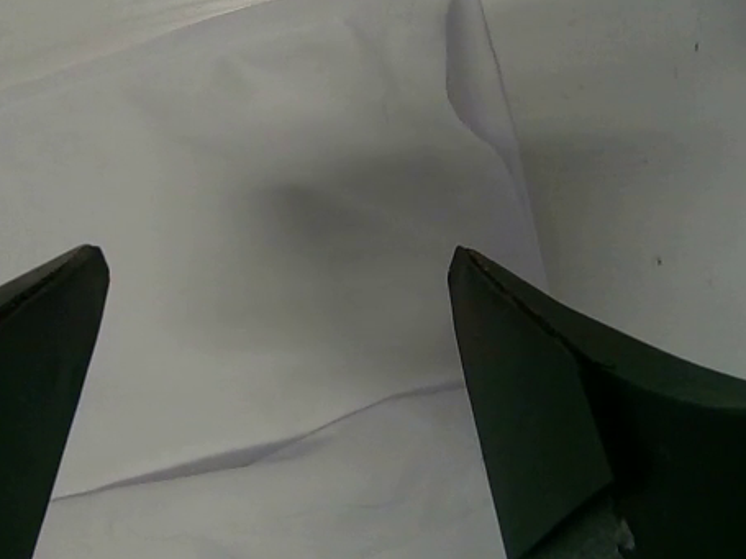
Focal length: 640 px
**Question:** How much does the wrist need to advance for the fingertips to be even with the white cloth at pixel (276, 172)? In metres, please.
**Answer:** 0.061 m.

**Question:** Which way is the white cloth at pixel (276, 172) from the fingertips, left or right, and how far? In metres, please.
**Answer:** Left: 0.003 m.

